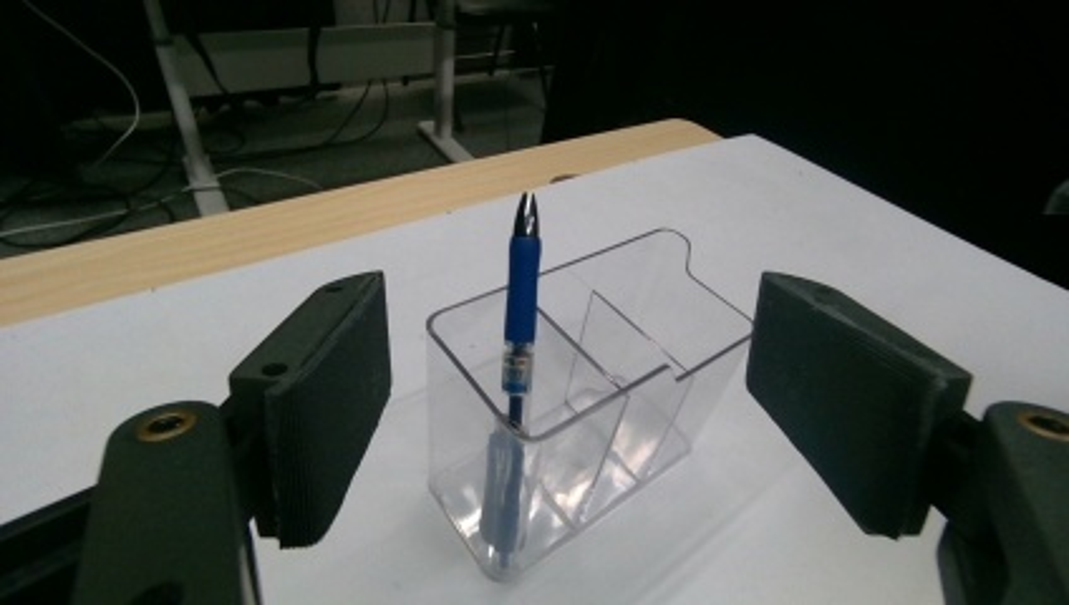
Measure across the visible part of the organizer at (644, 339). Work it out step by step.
True size ≈ 14.8 cm
Edges: (430, 477), (705, 285)
Size in pixels = √((705 − 430)² + (477 − 285)²) = 335 px
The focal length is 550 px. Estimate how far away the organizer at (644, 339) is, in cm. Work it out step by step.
Depth = focal length × true size / size in pixels = 550 × 14.8 / 335 = 24.3 cm
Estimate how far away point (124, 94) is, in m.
1.507
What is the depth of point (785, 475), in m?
0.279
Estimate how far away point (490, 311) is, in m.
0.205
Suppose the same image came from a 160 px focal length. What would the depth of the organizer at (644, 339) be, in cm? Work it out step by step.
Depth = focal length × true size / size in pixels = 160 × 14.8 / 335 = 7.1 cm
